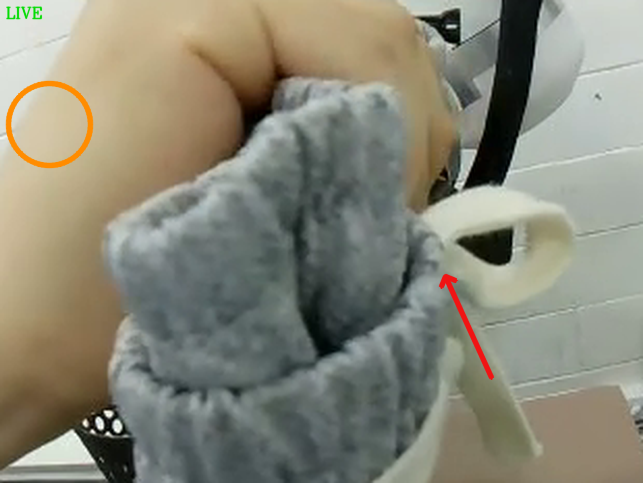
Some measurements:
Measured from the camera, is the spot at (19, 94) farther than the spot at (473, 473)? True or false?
true
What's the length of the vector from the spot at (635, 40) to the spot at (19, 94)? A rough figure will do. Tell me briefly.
About 146 cm apart.
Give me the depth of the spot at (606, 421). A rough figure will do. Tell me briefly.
Around 78 cm.
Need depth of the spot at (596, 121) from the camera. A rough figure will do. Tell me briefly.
I'd say 160 cm.
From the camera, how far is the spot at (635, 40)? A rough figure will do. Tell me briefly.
151 cm.
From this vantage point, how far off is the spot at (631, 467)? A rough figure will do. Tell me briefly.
Estimated at 70 cm.
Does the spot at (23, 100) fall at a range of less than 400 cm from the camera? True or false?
true
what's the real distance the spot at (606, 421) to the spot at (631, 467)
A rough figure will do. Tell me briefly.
It comes to 8 cm.
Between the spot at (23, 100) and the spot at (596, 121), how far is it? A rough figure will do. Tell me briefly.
137 cm
